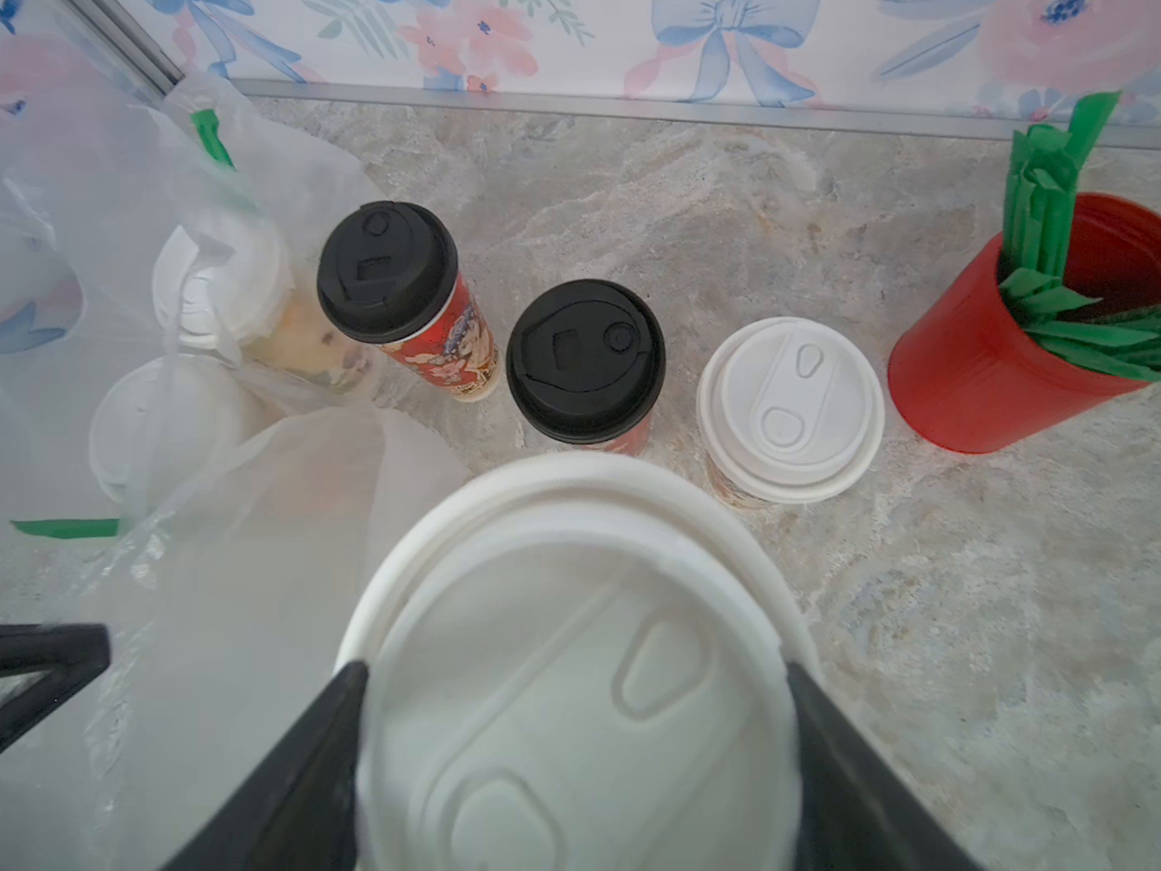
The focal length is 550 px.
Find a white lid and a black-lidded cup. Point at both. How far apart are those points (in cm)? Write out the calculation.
White lid: at (787, 392), depth ≈ 27.5 cm
Black-lidded cup: at (584, 351), depth ≈ 29.9 cm
Offset in the image plane ≈ 10.4 cm
Depth offset = 29.9 - 27.5 = 2.4 cm
Total distance = sqrt(offset in the image plane^2 + depth offset^2) = sqrt(10.4^2 + 2.4^2) = 10.7 cm
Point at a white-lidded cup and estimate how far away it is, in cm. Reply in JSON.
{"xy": [217, 413], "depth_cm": 32.8}
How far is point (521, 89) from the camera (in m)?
0.612
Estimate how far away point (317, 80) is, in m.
0.664
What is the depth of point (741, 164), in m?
0.537
